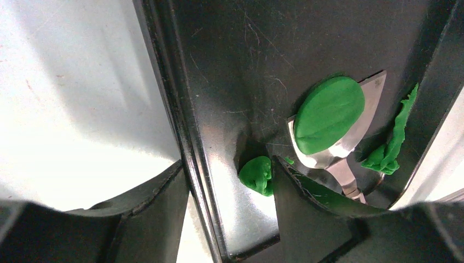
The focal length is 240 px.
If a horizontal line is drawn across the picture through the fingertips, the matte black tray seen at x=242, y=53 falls above it.
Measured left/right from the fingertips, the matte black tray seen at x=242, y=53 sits 7 mm to the right.
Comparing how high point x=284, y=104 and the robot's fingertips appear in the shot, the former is higher.
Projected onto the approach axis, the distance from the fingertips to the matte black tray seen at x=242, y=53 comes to 32 mm.
